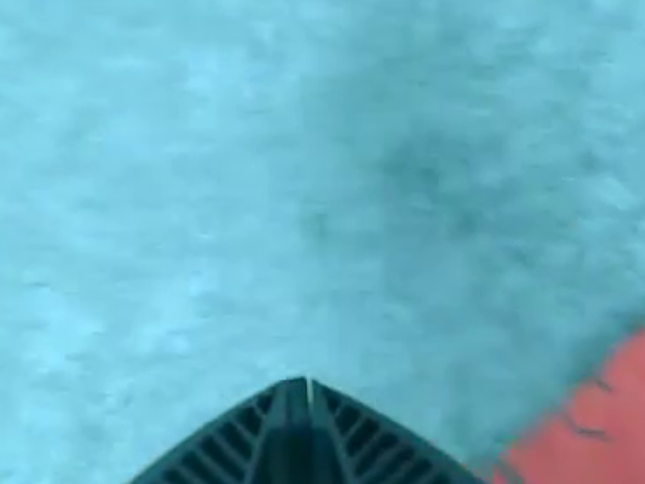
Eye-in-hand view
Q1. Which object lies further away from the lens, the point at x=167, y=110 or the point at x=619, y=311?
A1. The point at x=167, y=110.

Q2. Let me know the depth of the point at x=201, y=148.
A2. Approximately 25.1 centimetres.

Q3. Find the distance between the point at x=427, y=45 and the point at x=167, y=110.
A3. Approximately 8.5 centimetres.

